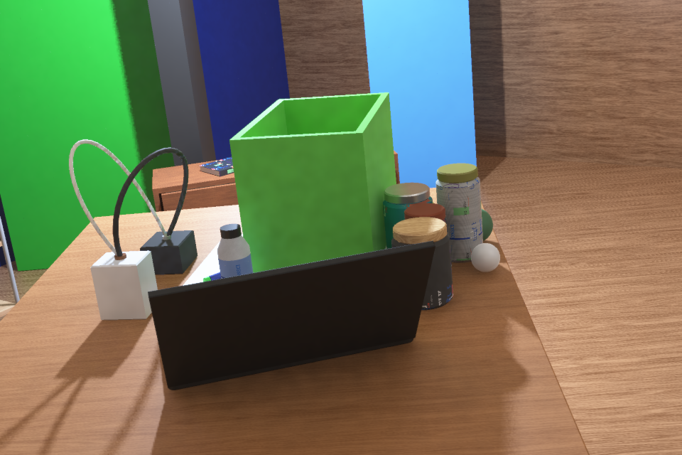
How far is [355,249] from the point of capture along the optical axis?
4.369 ft

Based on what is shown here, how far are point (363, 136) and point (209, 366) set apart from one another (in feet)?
1.38

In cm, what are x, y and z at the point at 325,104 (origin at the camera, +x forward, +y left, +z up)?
(156.1, 2.7, 21.7)

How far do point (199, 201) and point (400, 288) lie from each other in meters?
1.85

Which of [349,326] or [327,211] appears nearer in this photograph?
[349,326]

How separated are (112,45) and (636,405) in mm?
2335

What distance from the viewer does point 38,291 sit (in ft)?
4.65

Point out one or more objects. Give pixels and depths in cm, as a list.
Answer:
- bottle [234,252]: 127.3 cm
- jar [461,207]: 131.6 cm

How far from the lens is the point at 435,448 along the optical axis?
89.1 cm

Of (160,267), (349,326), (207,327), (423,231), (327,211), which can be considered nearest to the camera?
(207,327)

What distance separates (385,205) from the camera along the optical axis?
54.54 inches

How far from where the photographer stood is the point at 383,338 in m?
1.09

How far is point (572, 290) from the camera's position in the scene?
304.2cm

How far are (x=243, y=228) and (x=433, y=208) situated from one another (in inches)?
11.49

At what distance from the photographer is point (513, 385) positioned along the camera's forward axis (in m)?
0.99

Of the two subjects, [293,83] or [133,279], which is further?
[293,83]

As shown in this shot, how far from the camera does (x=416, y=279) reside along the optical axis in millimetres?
1005

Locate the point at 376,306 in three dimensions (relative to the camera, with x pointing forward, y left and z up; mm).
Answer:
(1028, -41, -92)
